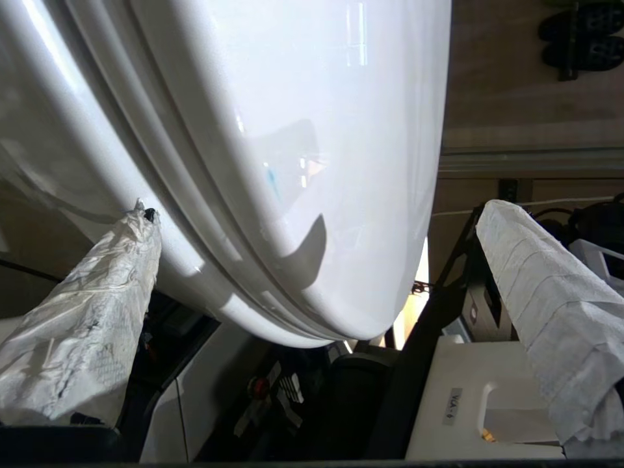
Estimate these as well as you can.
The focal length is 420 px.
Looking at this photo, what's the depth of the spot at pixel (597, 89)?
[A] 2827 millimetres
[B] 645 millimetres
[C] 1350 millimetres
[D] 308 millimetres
[C]
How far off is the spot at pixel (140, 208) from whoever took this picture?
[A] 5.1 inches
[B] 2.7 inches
[A]
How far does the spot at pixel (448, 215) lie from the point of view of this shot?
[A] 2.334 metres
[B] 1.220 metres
[B]
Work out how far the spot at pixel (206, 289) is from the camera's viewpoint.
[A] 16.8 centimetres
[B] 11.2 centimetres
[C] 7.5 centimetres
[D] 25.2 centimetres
[A]
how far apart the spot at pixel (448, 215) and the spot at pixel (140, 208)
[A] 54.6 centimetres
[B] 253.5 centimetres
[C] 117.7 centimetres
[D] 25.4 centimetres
[C]
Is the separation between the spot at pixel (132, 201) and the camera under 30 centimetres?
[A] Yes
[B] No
[A]
